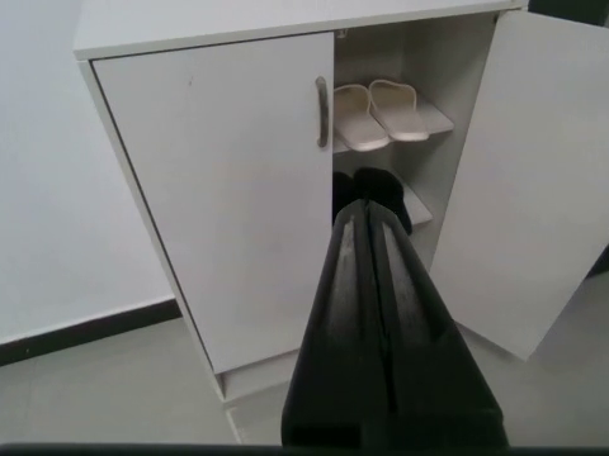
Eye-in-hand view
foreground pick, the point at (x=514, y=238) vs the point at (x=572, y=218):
point at (x=572, y=218)
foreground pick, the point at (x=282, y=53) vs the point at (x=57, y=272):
point at (x=282, y=53)
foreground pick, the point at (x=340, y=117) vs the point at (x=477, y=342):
point at (x=340, y=117)
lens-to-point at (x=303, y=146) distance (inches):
19.7
